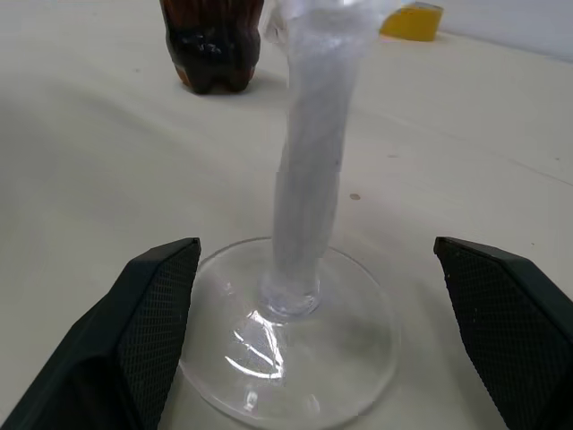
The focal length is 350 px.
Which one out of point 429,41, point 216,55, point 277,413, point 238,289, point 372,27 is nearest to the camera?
point 372,27

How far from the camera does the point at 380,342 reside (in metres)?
0.110

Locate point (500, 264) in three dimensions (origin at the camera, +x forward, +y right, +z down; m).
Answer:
(0.074, 0.046, 0.010)

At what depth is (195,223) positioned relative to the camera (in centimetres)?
14.7

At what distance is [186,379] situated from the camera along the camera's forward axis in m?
0.096

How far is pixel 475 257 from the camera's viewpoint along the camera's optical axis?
0.082 m

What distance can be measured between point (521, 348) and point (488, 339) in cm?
1.0

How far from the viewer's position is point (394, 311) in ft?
0.389

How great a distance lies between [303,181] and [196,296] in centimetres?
6.6

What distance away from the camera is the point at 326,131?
0.066m

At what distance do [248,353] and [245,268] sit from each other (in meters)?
0.033

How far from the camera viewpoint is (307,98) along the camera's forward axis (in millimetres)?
62

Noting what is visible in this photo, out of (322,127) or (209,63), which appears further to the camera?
(209,63)

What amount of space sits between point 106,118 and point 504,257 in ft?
0.745

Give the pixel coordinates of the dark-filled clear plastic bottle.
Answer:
[213, 46]

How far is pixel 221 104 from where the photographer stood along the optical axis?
260 millimetres

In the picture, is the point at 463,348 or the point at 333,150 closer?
the point at 333,150

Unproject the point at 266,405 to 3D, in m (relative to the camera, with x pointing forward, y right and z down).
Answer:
(0.093, -0.004, 0.050)
